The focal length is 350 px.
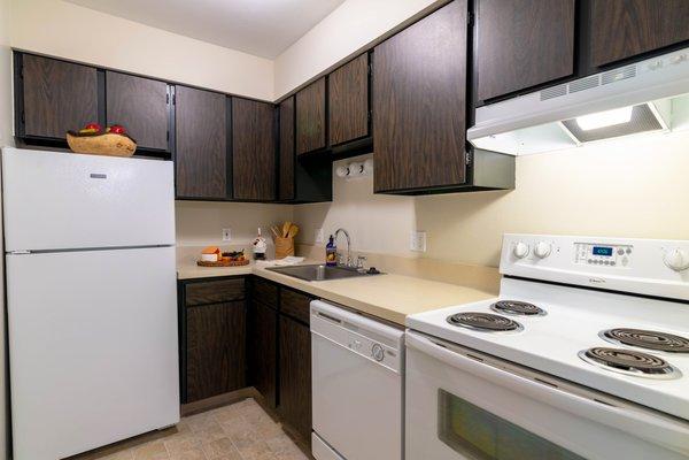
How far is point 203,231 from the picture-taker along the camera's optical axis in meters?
2.75

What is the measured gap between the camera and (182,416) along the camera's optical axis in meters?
2.23

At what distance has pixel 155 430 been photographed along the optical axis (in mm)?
2066

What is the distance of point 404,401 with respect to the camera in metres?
1.17

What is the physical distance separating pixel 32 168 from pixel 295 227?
66.9 inches

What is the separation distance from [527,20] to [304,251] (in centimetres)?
216

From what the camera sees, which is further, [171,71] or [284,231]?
[284,231]

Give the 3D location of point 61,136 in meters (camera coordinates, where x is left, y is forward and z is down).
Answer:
(1.63, 2.03, -0.54)

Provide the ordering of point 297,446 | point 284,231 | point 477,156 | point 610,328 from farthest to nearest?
1. point 284,231
2. point 297,446
3. point 477,156
4. point 610,328

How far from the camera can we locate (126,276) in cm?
187

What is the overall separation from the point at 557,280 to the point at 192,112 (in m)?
2.36

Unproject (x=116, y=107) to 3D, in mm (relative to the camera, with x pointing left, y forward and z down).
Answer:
(1406, 2170, -754)

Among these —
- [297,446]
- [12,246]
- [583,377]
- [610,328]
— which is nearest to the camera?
[583,377]

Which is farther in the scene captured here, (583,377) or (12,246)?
(12,246)

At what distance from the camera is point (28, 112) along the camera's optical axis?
194 centimetres

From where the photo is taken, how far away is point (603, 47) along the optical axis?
1.00m

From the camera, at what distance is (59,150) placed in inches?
84.7

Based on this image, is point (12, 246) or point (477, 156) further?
point (12, 246)

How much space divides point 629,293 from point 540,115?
62cm

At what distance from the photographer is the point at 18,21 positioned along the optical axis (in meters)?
1.95

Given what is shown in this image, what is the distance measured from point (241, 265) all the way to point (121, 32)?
168 cm

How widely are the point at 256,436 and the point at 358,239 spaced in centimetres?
130

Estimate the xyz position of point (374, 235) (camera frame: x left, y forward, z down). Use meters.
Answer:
(-0.19, 2.21, 0.03)
